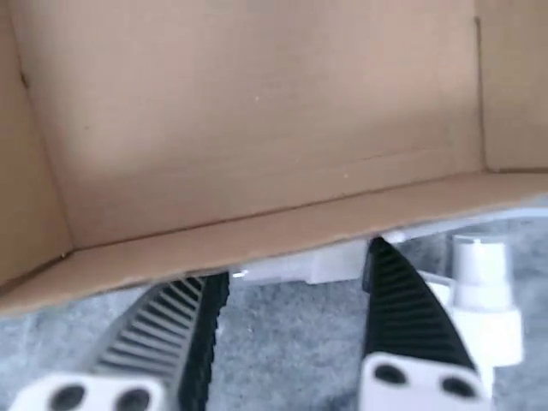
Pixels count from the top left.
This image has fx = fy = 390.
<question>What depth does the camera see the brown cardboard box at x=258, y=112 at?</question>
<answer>Looks like 14.3 cm.</answer>
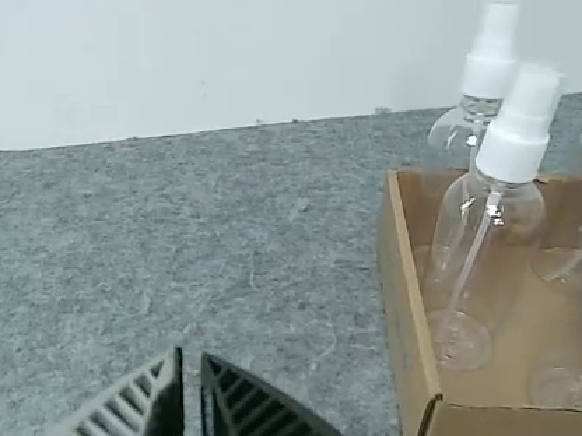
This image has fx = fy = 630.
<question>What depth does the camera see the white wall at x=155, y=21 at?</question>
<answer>Looks like 44.2 cm.</answer>
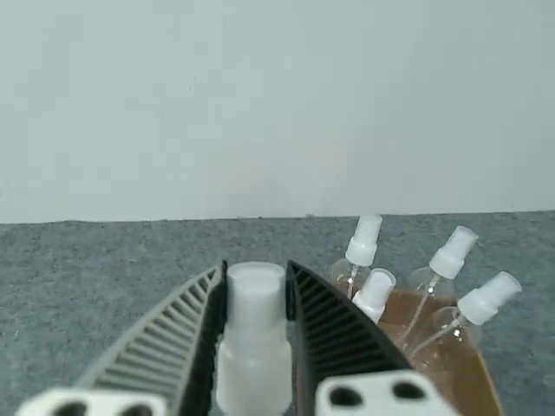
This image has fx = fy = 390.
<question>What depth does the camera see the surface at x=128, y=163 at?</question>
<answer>Looks like 47.1 cm.</answer>
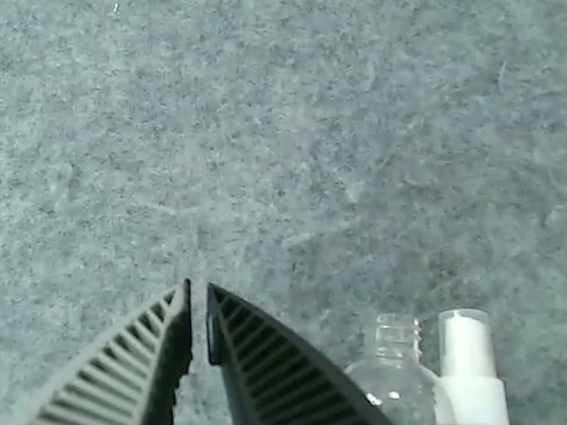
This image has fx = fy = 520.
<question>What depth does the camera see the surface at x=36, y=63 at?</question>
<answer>Looks like 20.3 cm.</answer>
